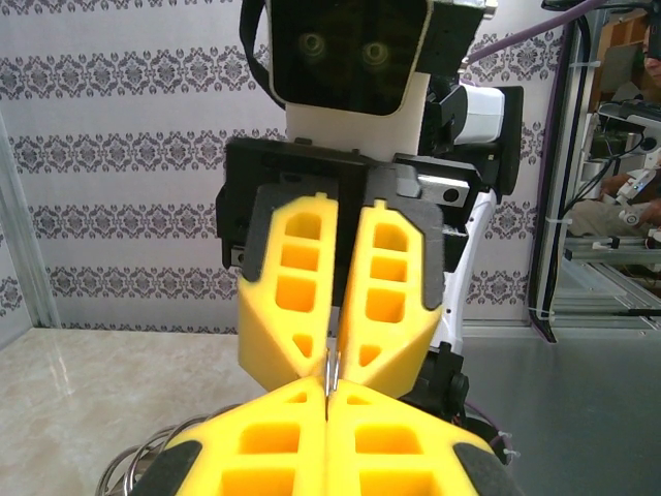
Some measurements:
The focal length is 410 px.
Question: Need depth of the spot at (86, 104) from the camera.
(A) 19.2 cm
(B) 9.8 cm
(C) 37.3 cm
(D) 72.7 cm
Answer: (D) 72.7 cm

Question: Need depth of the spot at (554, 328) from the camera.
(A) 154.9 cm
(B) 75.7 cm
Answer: (B) 75.7 cm

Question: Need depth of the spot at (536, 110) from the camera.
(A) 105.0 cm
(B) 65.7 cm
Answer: (B) 65.7 cm

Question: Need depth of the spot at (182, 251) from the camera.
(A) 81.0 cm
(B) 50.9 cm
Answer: (A) 81.0 cm

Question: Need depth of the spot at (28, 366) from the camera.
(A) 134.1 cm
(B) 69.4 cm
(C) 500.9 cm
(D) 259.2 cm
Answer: (B) 69.4 cm

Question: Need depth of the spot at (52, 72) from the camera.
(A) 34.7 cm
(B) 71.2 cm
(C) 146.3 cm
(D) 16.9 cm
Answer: (B) 71.2 cm

